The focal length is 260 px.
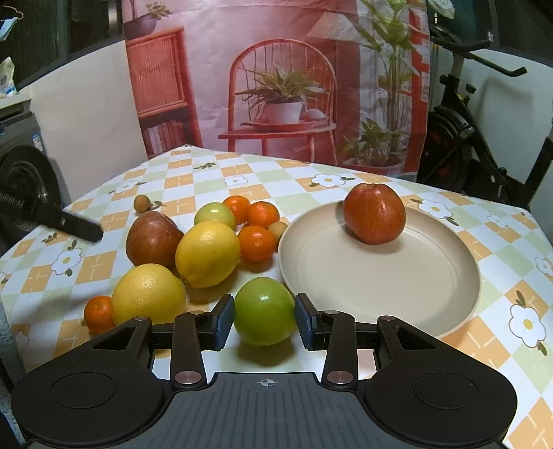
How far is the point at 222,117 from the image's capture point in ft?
2.745

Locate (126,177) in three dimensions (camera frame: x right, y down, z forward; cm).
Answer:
(-32.0, -14.8, 51.7)

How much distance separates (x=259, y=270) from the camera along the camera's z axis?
24.8 cm

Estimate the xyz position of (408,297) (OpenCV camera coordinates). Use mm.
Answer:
(123, 49, 196)

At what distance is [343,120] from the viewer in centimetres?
92.7

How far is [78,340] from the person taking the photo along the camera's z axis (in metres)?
0.181

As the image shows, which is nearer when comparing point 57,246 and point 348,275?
point 348,275

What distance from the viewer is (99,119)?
37.30 inches

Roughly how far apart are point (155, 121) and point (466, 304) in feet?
3.143

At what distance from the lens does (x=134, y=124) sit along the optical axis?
100.9 cm

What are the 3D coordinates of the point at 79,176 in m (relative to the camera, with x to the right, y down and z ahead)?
(-0.989, -0.347, 1.074)

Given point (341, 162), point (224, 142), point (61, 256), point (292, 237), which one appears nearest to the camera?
point (292, 237)

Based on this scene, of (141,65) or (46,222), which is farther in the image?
(141,65)

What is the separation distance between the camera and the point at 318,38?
0.709m

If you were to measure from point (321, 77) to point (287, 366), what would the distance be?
97.2 cm

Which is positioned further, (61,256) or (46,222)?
(61,256)

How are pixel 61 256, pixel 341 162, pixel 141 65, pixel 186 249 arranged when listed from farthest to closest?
1. pixel 341 162
2. pixel 141 65
3. pixel 61 256
4. pixel 186 249

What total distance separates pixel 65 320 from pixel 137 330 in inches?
8.20

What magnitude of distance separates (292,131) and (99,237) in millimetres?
880

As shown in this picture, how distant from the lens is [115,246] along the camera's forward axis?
0.984 feet

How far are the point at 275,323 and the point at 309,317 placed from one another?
0.037 meters

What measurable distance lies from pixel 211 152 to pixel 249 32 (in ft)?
1.670

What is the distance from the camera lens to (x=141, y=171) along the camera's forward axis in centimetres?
53.1
